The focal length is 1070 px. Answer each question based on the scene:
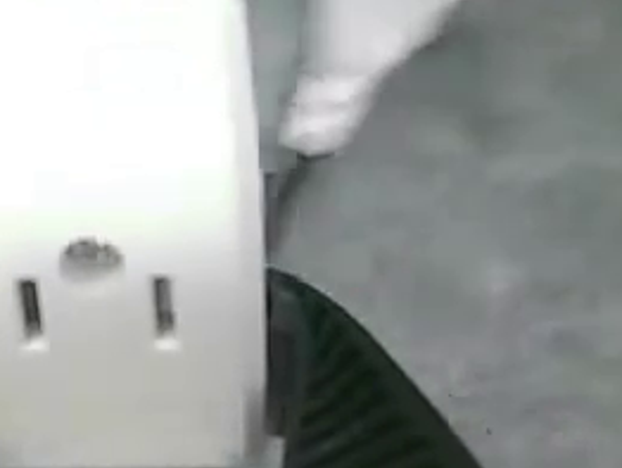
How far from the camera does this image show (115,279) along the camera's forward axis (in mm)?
106

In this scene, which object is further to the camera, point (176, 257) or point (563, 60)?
point (563, 60)

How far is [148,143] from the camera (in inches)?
3.89

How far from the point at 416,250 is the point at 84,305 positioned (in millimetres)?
121

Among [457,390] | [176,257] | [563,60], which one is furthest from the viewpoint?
[457,390]

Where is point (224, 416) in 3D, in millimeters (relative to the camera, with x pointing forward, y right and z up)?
(115, -9, -19)

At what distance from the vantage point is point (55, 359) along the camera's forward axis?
4.33 inches

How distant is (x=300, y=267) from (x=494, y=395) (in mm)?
51

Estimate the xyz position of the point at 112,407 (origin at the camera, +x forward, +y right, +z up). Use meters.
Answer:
(0.113, -0.021, -0.018)

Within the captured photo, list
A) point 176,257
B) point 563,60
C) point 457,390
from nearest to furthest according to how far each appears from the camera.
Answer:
point 176,257, point 563,60, point 457,390

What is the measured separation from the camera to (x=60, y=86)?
0.095 metres

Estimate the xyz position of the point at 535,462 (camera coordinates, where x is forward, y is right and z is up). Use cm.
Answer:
(24.1, 4.7, -4.8)

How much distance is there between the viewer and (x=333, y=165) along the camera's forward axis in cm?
21.0

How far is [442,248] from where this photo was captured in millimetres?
220

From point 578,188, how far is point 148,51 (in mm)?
143

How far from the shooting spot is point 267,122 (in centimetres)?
20.5

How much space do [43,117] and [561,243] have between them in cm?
14.8

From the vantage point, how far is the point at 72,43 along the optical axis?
0.094 meters

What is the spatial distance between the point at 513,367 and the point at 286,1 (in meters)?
0.091

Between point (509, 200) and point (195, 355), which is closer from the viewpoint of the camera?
point (195, 355)

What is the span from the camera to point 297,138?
0.668 feet
